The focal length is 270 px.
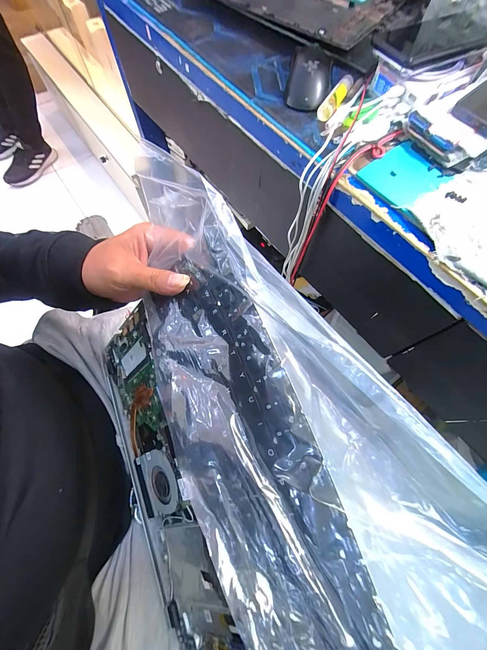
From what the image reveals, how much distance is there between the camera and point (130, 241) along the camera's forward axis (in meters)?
0.251

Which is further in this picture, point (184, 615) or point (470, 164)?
point (470, 164)

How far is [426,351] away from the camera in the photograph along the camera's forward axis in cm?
38.8

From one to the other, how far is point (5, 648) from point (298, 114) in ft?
2.131

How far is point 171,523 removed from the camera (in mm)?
311

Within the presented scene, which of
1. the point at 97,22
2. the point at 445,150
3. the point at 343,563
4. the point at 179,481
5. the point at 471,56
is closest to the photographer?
the point at 343,563

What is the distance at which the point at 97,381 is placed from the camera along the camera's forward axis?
0.387 metres

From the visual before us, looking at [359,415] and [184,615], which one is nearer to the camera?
[359,415]

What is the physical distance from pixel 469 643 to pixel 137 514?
1.107 feet

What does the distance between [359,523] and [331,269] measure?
381 mm

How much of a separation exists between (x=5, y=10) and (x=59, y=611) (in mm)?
2675

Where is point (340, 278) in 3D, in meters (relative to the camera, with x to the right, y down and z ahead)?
(0.165, -0.080, 0.459)

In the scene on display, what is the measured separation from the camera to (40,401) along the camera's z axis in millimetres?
279

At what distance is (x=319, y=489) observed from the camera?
0.166 metres

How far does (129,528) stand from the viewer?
1.116ft

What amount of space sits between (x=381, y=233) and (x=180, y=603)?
0.491 meters

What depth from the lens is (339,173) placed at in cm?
35.3

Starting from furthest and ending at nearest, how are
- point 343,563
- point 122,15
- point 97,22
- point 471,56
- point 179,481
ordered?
point 97,22
point 122,15
point 471,56
point 179,481
point 343,563

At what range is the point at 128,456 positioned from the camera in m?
0.357

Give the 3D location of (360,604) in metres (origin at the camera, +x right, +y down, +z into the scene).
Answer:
(0.061, 0.146, 0.142)

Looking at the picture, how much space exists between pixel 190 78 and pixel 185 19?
138mm

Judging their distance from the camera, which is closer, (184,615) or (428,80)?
(184,615)

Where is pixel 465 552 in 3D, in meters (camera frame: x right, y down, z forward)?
(0.116, 0.119, 0.142)
